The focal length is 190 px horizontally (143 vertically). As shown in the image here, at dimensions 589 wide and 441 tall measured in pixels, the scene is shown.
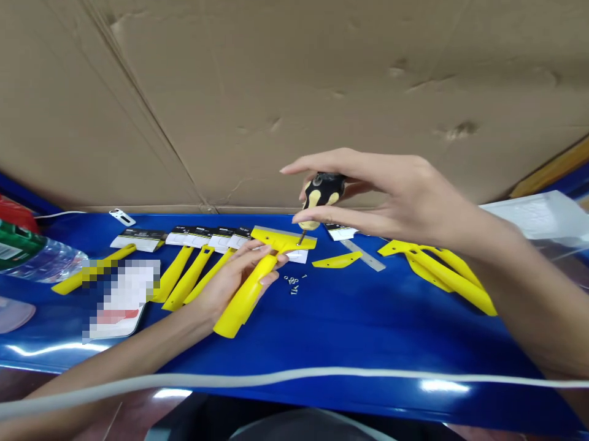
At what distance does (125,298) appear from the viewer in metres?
0.343

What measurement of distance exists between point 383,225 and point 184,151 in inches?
13.42

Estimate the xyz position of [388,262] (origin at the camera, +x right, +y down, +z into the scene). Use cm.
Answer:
(17.2, 10.3, 38.4)

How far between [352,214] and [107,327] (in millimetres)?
417

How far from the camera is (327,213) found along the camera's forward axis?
166 millimetres

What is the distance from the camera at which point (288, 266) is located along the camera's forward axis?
36.3 centimetres

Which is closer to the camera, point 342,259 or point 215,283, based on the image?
point 215,283

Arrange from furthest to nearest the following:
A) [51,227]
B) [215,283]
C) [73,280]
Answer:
[51,227] → [73,280] → [215,283]

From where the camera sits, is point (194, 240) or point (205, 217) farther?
point (205, 217)

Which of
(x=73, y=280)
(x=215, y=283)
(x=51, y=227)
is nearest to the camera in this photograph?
(x=215, y=283)

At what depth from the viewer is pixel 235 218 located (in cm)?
49.2

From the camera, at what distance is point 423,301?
1.078 feet

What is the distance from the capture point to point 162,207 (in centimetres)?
47.2

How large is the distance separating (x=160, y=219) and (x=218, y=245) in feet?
0.826

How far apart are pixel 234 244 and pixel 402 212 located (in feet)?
1.006

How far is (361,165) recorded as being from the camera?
130 millimetres

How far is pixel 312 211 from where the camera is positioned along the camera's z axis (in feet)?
0.541

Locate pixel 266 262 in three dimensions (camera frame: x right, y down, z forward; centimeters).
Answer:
(-4.1, 7.8, 26.6)

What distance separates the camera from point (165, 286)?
1.018ft

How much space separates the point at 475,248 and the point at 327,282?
230 millimetres

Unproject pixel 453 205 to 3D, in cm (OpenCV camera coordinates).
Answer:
(10.4, -1.4, 14.4)

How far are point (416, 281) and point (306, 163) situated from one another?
1.142 feet
